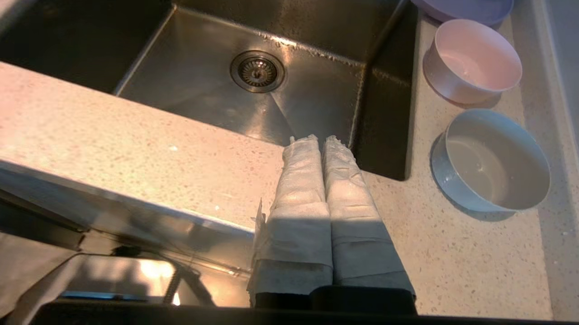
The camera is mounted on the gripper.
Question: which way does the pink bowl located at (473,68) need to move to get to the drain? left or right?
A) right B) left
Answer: B

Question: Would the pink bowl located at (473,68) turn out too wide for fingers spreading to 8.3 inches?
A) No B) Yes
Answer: A

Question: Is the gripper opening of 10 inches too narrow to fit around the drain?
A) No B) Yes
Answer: A

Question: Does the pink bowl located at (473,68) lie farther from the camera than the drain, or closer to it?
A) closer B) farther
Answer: A

